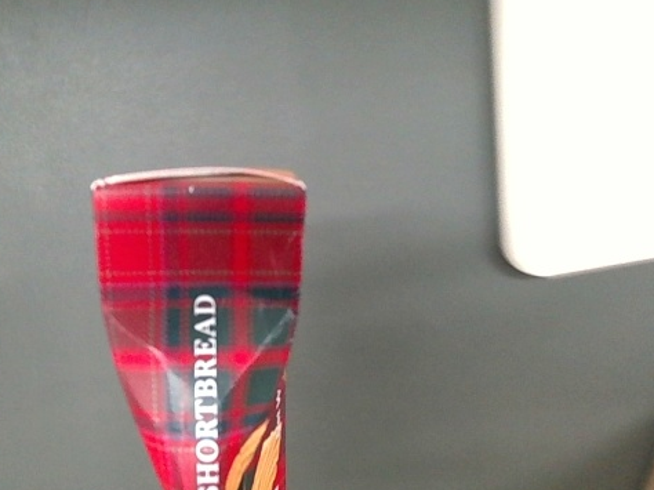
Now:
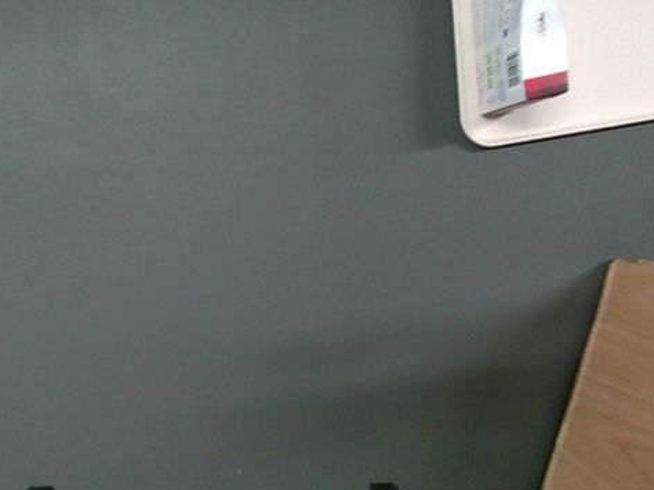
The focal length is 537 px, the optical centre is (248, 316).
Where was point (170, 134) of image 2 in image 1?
hidden
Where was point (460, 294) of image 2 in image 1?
[492, 443]
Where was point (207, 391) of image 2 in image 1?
out of view
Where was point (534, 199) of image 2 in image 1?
[587, 334]
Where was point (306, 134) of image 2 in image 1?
[308, 262]
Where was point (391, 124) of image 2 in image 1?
[414, 249]
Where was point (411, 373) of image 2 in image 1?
out of view
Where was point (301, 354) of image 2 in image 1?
out of view
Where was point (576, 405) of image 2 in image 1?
out of view
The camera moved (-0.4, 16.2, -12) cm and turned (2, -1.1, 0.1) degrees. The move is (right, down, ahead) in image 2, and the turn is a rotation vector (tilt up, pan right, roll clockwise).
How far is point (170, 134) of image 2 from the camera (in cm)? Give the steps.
Match in image 1: hidden, so can't triangulate
Depth ≈ 55.9 cm
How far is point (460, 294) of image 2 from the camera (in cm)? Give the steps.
Match in image 1: (492, 443)
Lens distortion: small
With the camera's turn undone = (492, 443) rotated by (-2, 1.1, -0.1) degrees = (507, 464)
Disparity in y = 464 - 294 = 170 px
Pixels from centre = 464 - 316 = 148 px
Depth = (focal length × move down - pixels from centre × move ahead) / disparity = (537 × 16.2 - 148 × (-12)) / 170 = (8699.4 - (-1776)) / 170 = 10475.4 / 170 = 61.6 cm
